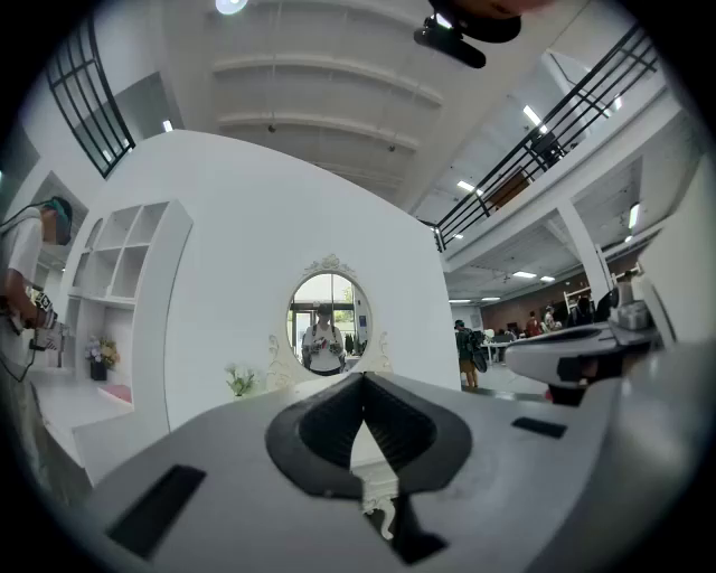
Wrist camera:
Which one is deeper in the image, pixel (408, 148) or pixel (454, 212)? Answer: pixel (408, 148)
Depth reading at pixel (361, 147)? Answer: 3.65 meters
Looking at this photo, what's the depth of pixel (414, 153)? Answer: 3.91 meters
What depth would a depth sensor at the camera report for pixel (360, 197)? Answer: 1.27 meters
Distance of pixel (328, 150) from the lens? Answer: 3.63 meters
